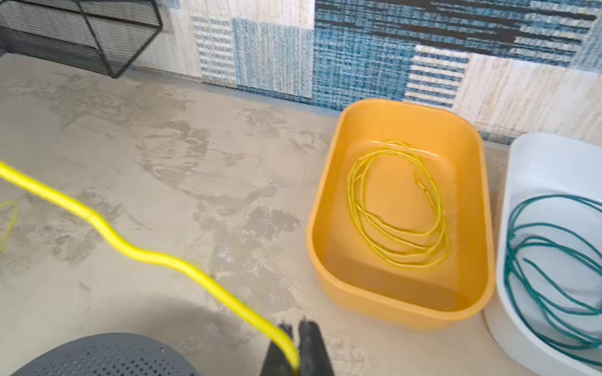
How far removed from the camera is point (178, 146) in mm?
490

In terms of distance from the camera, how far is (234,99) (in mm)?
549

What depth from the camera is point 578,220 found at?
40.3cm

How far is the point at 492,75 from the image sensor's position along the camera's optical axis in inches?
17.88

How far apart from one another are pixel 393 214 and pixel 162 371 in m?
0.274

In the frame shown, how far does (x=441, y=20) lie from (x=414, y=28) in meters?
0.033

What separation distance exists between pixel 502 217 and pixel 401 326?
0.135 metres

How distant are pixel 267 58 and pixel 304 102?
0.298 feet

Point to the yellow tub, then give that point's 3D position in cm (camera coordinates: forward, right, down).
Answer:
(386, 299), at (29.7, 6.9, 8.3)

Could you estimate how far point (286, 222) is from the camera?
0.416 meters

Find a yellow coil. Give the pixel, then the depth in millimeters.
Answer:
(399,252), 387 millimeters

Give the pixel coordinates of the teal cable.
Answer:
(589, 278)

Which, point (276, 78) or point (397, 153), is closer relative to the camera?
point (397, 153)

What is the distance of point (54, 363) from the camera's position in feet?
0.883

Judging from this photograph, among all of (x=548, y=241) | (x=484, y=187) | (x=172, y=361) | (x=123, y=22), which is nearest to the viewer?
(x=172, y=361)

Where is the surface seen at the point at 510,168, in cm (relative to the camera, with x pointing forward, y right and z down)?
(37.5, 22.2, -2.1)

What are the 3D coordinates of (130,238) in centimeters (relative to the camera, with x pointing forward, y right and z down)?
(40.5, -19.4, 5.2)

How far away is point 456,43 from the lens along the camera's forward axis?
1.436 feet

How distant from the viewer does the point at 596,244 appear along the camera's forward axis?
38.9 centimetres

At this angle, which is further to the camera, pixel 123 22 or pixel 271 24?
pixel 123 22
